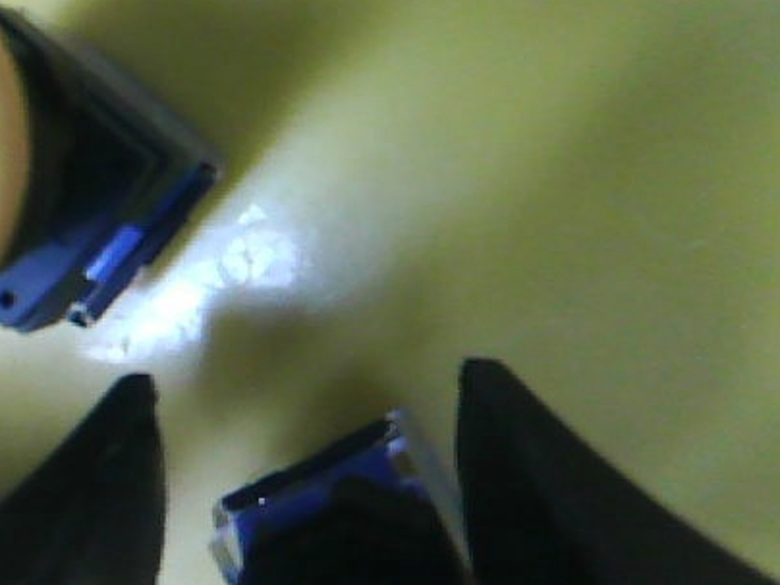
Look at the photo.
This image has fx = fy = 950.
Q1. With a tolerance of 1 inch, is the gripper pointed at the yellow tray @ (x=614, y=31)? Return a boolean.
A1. false

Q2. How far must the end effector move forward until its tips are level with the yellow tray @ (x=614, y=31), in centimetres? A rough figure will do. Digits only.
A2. 4

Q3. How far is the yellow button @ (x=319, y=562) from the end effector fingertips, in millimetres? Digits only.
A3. 14

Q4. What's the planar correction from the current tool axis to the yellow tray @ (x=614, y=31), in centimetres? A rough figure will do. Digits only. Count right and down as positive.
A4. (4, -4)

